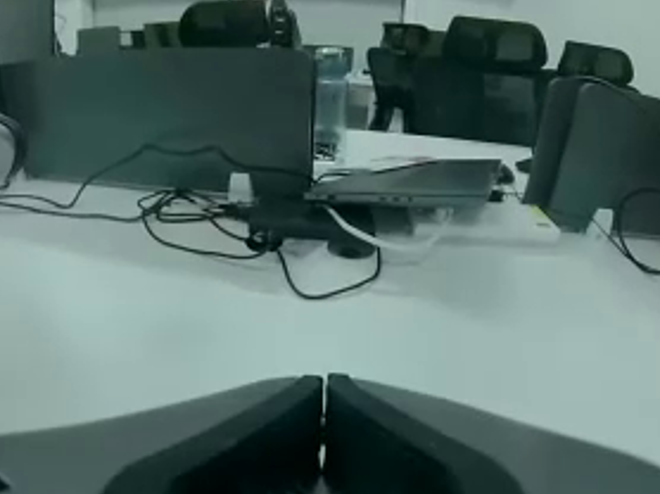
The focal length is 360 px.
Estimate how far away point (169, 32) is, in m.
3.156
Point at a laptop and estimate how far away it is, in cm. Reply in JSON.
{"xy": [471, 191], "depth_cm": 43.5}
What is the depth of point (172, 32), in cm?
316.1
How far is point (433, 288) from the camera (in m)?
0.424
